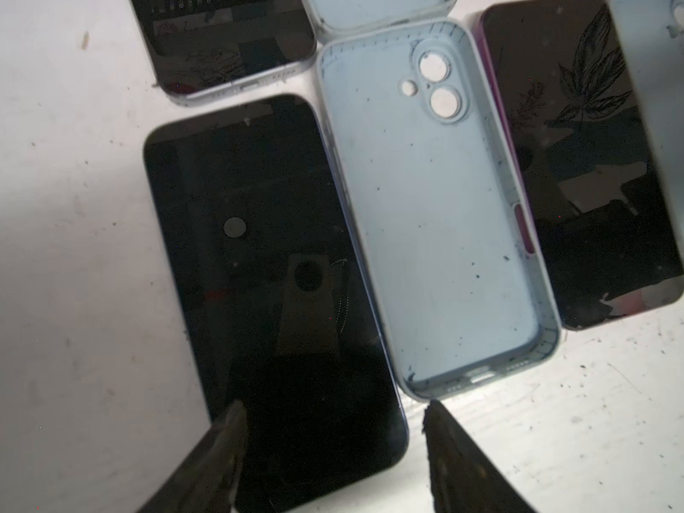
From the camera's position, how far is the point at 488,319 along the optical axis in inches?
5.17

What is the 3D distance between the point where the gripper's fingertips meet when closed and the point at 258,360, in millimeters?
34

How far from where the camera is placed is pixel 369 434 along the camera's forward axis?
11.4 cm

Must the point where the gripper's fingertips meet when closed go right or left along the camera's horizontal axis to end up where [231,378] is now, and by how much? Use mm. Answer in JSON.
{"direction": "left", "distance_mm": 38}

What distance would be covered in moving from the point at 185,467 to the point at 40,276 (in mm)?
100

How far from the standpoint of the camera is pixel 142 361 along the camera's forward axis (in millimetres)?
111

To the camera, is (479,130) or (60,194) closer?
(60,194)

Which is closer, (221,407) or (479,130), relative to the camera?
(221,407)

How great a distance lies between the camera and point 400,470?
121 mm

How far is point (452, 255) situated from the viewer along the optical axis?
0.13 meters

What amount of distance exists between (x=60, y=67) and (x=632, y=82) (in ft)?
0.91

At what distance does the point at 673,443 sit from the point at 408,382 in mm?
128

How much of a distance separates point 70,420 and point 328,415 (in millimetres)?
97

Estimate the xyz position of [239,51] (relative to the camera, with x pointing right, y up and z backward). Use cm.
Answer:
(-4.5, 8.4, -12.3)

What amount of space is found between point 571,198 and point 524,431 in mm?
100

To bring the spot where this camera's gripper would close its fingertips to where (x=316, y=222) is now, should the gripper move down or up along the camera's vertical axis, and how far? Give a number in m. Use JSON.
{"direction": "up", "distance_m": 0.062}

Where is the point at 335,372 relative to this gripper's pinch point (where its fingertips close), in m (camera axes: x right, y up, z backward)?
(0.001, 0.006, -0.019)

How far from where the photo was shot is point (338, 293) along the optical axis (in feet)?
0.39

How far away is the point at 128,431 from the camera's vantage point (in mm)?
109

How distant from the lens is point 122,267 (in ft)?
0.37

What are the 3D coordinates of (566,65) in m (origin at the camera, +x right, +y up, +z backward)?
(0.108, 0.086, -0.141)

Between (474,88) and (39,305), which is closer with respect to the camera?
(39,305)

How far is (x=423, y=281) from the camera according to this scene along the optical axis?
12.9 centimetres

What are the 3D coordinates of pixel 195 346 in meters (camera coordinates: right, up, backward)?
(-0.056, -0.032, -0.108)
